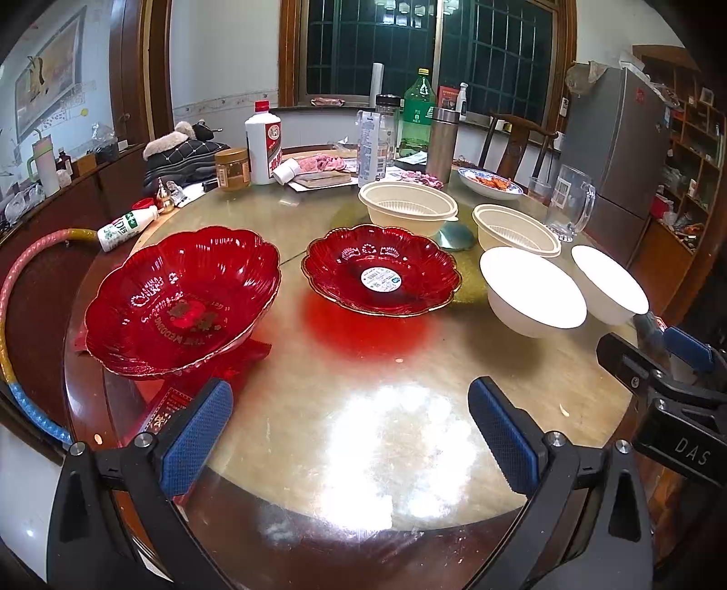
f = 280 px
Where along the depth axis is point (281, 319), counting from the camera? No need to be exact. Tell me briefly.

Point (281, 319) lies at roughly 12 inches from the camera.

How much more remote from the camera is point (424, 128) than point (198, 496)? No need to be exact. Tell me briefly.

The range offset of point (424, 128) beyond point (198, 496) is 22 inches.

Tell me the distance from the camera to point (271, 523). No need to be exact. Use a full sentence.

Relative to the camera, point (271, 523) sits at a depth of 6 inches.

How far from the camera would you say point (458, 93) is? No need to be exact. Tell me briefly.

The scene depth at point (458, 93) is 50 inches.

Tell me the distance from the camera to point (494, 87). No need to be exact. Tell me briefly.

The z-distance from the camera to point (494, 87) is 52 inches.

Range to point (538, 165)? No need to be exact. Use a full sentence.

From the viewpoint of this photo, point (538, 165) is 42 inches away.

Could you tell me how far apart point (458, 93) and point (198, 496) really are? No need to be exact. Use a full sentence.

The segment joining point (458, 93) and point (198, 496) has a length of 76 inches.

